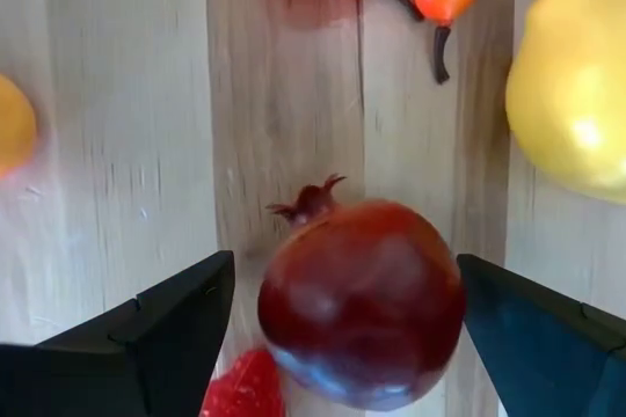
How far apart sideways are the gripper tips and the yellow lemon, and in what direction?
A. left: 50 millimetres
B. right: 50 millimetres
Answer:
B
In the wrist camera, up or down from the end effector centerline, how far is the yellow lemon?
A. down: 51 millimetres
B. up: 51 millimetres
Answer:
B
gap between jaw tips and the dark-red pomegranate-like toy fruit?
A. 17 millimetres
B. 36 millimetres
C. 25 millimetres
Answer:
B
